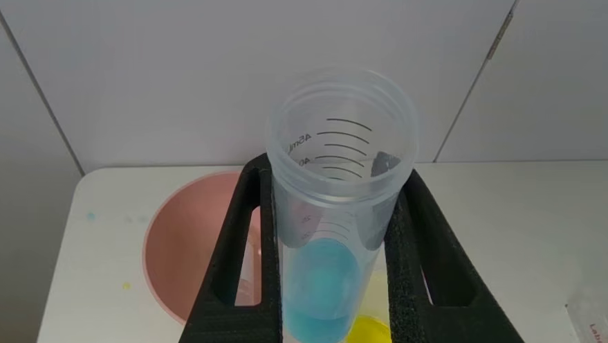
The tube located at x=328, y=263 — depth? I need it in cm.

It's about 11.8 centimeters away.

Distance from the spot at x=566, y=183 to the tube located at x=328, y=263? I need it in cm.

Around 51.0 centimeters, point to point.

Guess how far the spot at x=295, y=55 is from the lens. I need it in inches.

Looks like 15.0 inches.

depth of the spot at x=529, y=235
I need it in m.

The camera is 0.489 meters from the spot at x=529, y=235.

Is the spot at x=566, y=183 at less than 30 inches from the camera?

Yep.

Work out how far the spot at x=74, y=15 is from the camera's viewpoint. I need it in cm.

33.0 centimeters.

